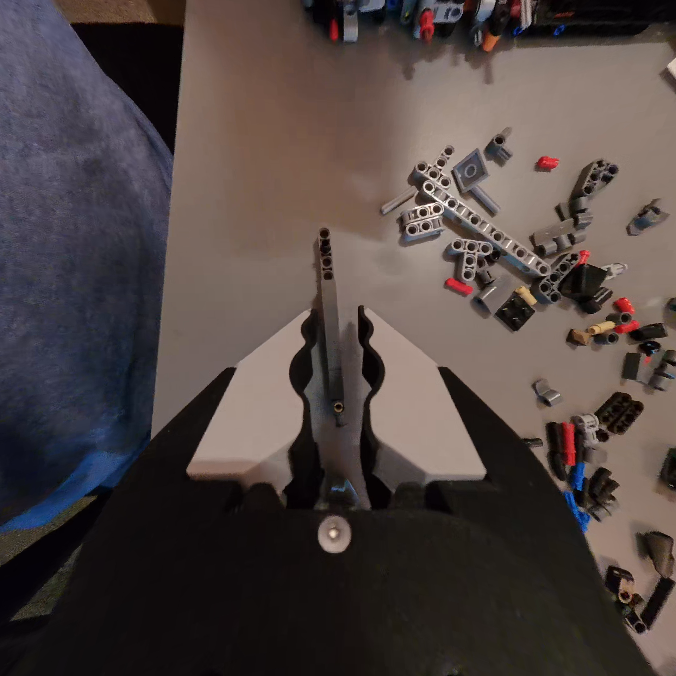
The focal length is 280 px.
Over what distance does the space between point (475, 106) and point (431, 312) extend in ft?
0.413

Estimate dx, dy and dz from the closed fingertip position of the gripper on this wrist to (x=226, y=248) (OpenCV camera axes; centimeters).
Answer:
(-6.5, -3.8, 1.3)

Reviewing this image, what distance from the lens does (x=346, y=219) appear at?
6.59 inches

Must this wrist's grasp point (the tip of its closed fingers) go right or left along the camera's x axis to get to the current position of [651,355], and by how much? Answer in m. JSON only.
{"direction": "right", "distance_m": 0.183}

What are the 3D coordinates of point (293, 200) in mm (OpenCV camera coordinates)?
(-26, -81, 167)

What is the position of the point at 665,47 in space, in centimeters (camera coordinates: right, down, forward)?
(19.8, -17.5, 17.1)

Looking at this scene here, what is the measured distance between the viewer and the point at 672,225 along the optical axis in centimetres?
17.0

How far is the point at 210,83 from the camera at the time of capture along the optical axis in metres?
0.167

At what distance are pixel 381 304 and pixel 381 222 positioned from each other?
4.8 centimetres

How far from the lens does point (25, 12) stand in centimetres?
14.3

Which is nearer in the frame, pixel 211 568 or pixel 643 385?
pixel 211 568

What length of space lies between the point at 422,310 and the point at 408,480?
118 mm

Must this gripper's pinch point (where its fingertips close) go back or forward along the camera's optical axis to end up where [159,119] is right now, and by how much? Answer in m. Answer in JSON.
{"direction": "forward", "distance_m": 0.094}

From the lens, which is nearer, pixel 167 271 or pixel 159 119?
pixel 167 271

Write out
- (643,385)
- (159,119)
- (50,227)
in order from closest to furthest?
(50,227), (643,385), (159,119)

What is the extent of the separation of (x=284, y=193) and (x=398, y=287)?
0.087 meters

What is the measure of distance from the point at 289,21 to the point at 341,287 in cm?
16.0

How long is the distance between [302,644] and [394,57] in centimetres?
24.9

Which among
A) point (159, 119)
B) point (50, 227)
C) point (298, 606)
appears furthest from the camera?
point (159, 119)

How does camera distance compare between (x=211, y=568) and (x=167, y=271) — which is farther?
(x=167, y=271)

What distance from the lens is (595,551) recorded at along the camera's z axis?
0.544 ft

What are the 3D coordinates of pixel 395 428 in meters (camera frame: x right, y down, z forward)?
(0.015, 0.023, 0.073)

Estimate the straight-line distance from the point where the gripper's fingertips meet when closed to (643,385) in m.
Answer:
0.187

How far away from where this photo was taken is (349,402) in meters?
0.166

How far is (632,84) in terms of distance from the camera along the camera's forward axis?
6.72 inches

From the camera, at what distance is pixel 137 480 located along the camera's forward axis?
0.061 metres

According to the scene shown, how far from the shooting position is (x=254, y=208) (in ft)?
0.546
